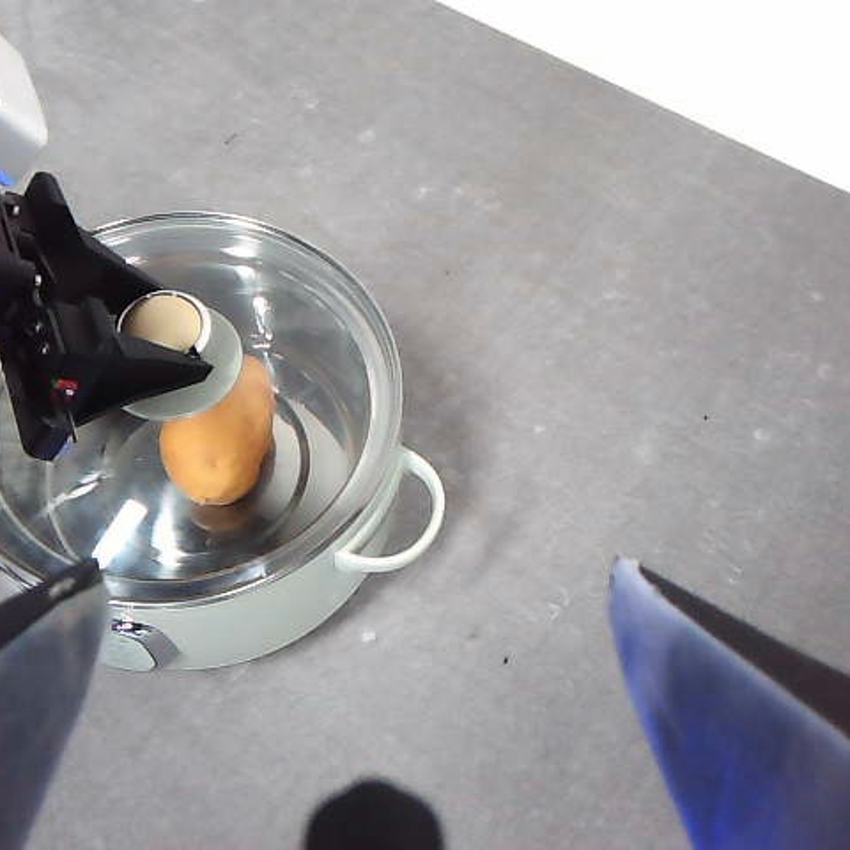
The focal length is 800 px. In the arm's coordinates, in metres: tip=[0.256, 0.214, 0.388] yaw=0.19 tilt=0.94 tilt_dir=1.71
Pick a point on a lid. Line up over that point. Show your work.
Lid: pixel (105, 500)
Spot straight below the gripper: (305, 826)
Gap right in the image ≈ -0.134 m
Gap up in the image ≈ 0.176 m
Image right, in the arm's axes = (cos(yaw), sin(yaw)) = (cos(0.19), sin(0.19)) = (0.982, 0.189)
Image up, in the arm's axes = (-sin(yaw), cos(yaw)) = (-0.189, 0.982)
Move = gap right × image right + gap up × image up = -0.134 × (0.982, 0.189) + 0.176 × (-0.189, 0.982) = (-0.165, 0.148) m
Goal = tip + move = (0.256, 0.214) + (-0.165, 0.148) = (0.091, 0.362) m
Distance to move = √((-0.165)² + 0.148²) = 0.222 m
Lined up before moving (within 0.02 m)? 0.222 ≥ 0.02, so no
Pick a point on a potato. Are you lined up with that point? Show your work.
Potato: pixel (211, 450)
Spot straight below the gripper: (305, 826)
Gap right in the image ≈ -0.064 m
Gap up in the image ≈ 0.177 m
Image right, in the arm's axes = (cos(yaw), sin(yaw)) = (cos(0.19), sin(0.19)) = (0.982, 0.189)
Image up, in the arm's axes = (-sin(yaw), cos(yaw)) = (-0.189, 0.982)
Move = gap right × image right + gap up × image up = -0.064 × (0.982, 0.189) + 0.177 × (-0.189, 0.982) = (-0.096, 0.162) m
Goal = tip + move = (0.256, 0.214) + (-0.096, 0.162) = (0.160, 0.376) m
Distance to move = √((-0.096)² + 0.162²) = 0.188 m
Lined up (within 0.02 m)? 0.188 ≥ 0.02, so no
